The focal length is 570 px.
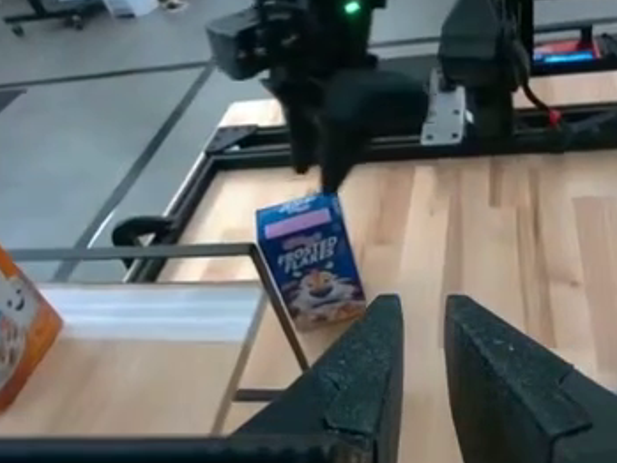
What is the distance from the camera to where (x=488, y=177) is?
64.4 centimetres

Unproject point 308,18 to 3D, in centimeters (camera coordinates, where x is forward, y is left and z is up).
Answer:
(36.3, -0.1, 13.5)

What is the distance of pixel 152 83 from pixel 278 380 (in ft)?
9.419

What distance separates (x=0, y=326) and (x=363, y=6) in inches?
11.87

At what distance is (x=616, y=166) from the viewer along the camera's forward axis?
60.2 centimetres

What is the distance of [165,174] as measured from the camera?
241.3 centimetres

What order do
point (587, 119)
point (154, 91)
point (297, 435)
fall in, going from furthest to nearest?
point (154, 91), point (587, 119), point (297, 435)

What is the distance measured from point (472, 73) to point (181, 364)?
1.416 feet

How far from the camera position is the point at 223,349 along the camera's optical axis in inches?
14.19

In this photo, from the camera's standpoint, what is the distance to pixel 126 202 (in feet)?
7.657

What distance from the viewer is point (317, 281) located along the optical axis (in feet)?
1.661

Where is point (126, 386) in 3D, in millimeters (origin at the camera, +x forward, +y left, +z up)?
(359, 108, -93)

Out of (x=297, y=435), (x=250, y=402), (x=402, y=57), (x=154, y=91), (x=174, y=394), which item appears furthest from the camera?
(x=154, y=91)

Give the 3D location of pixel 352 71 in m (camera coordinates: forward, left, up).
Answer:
(0.343, -0.027, 0.097)

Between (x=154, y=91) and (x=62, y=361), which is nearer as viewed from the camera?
(x=62, y=361)

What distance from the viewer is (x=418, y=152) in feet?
2.281

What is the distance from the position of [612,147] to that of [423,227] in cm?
24.5

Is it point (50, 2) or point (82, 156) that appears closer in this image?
point (82, 156)

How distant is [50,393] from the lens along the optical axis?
370 mm

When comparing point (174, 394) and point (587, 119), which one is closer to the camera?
point (174, 394)

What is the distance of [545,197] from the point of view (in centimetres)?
59.6

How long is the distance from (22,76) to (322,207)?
366.8 cm
